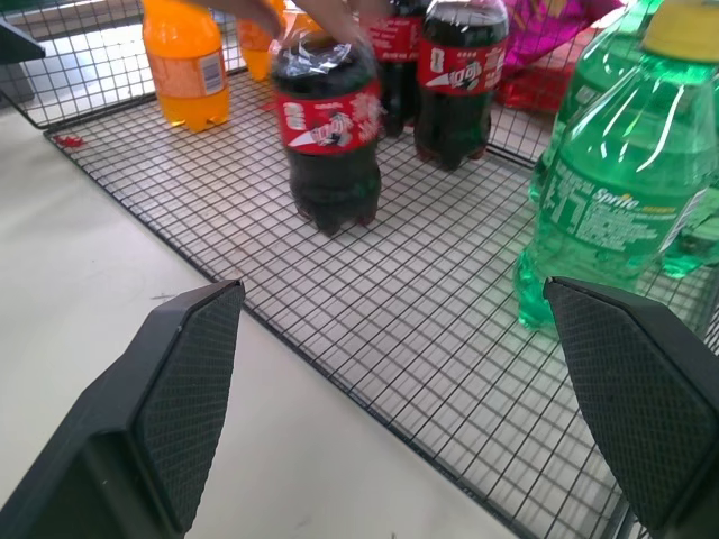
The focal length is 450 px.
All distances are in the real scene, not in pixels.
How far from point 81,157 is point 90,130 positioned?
5.0 centimetres

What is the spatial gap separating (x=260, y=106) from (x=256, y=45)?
60 millimetres

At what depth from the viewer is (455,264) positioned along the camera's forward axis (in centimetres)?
29.6

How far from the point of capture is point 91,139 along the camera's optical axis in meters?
0.392

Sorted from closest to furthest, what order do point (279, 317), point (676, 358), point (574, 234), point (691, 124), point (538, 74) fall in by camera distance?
point (676, 358) → point (691, 124) → point (574, 234) → point (279, 317) → point (538, 74)

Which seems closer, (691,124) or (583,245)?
(691,124)

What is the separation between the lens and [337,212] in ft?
0.962

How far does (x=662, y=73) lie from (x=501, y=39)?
0.157m

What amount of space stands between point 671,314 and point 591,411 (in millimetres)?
24

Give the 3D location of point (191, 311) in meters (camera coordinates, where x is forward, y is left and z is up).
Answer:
(0.077, 0.029, -0.008)

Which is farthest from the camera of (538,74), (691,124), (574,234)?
(538,74)

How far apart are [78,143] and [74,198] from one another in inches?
3.26

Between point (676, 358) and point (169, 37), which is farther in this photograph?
point (169, 37)

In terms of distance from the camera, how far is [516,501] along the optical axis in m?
0.189

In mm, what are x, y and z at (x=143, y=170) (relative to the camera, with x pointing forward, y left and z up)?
(361, 175, 80)

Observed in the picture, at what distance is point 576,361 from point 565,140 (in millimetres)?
139

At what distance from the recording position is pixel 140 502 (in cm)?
6.1

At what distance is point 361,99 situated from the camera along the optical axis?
0.246 meters

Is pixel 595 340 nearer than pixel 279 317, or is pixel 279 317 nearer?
pixel 595 340

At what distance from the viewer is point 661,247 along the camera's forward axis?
0.198 meters

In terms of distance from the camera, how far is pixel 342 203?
28.9 cm

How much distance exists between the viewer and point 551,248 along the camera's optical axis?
0.219 metres

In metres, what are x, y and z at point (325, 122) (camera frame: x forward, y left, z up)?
(0.248, 0.017, 0.081)
